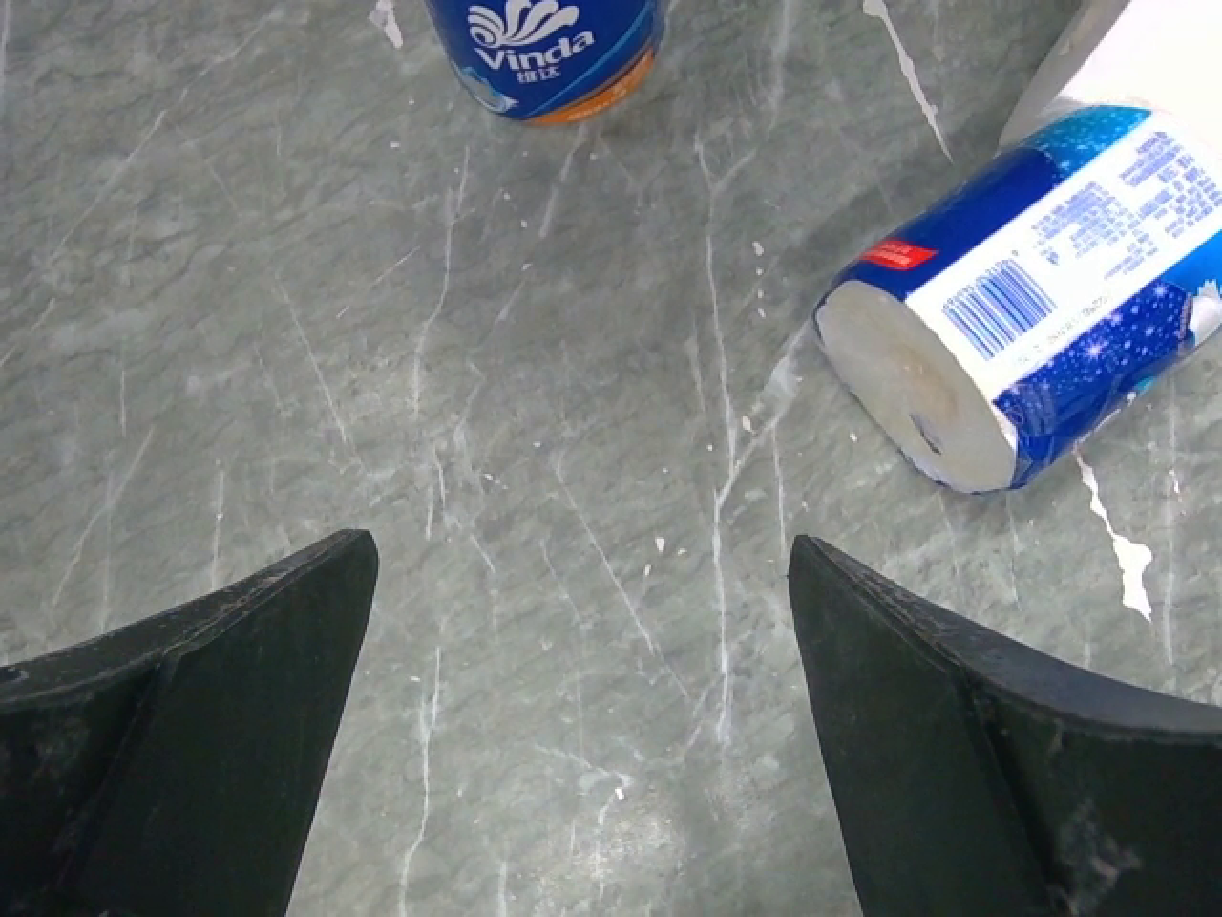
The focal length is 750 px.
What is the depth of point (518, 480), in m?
0.34
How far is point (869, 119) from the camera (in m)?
0.35
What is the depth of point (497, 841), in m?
0.33
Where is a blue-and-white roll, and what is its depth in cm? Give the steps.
Location: (1007, 319)
Endpoints: (965, 186), (1134, 396)
Apparent size = sqrt((1134 - 965)**2 + (396 - 186)**2) = 270 px
Actual size ~ 9.3 cm
Depth = focal length * actual size / apparent size = 750 * 9.3 / 270 = 25.8 cm
